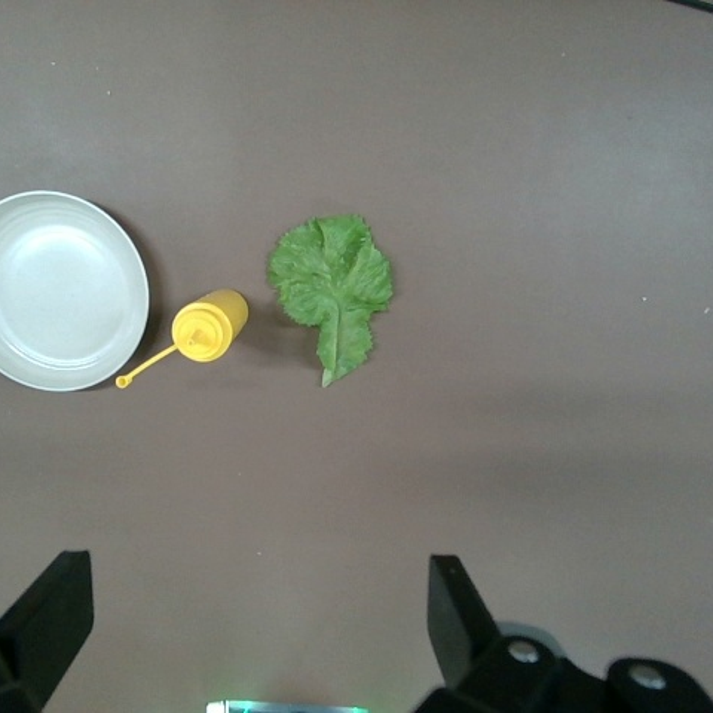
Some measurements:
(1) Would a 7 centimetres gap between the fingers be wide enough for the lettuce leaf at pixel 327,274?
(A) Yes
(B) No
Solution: B
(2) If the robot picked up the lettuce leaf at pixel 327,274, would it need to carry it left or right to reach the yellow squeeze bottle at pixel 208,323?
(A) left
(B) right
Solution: A
